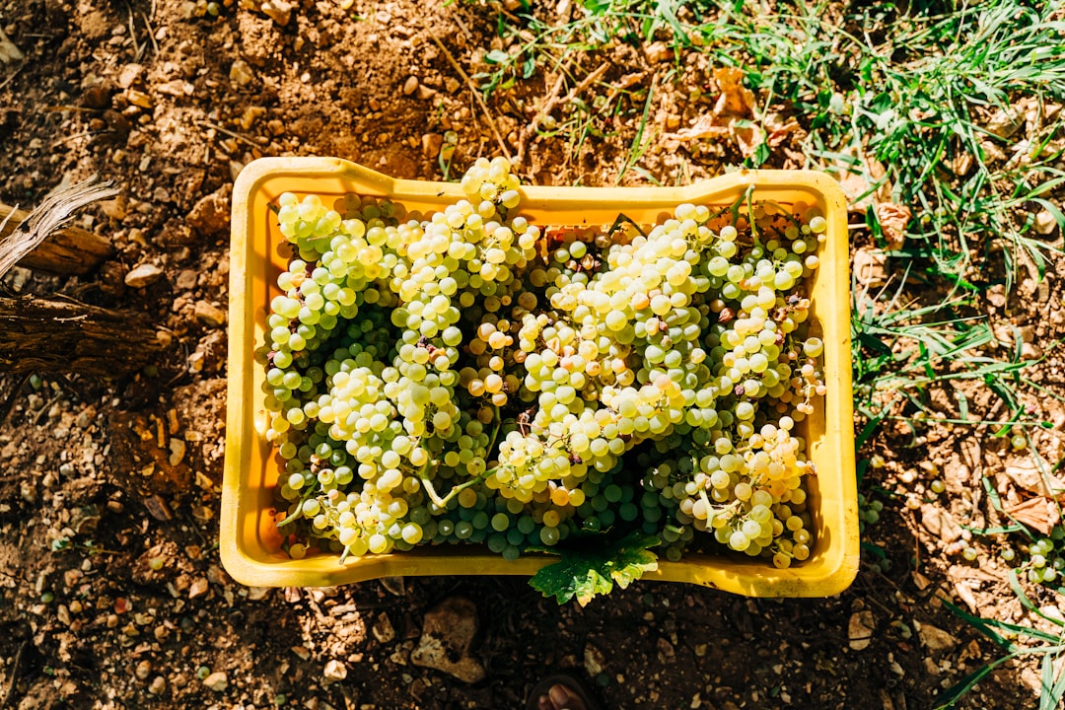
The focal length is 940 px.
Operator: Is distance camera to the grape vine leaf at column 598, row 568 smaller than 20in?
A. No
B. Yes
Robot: A
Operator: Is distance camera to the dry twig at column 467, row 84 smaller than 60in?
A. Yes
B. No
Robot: A
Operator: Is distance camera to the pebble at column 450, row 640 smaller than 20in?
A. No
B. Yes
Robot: A
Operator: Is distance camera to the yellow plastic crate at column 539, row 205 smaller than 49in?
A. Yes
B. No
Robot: A
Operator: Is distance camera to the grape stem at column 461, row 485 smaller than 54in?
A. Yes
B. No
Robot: A
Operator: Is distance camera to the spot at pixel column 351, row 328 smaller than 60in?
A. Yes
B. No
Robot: A
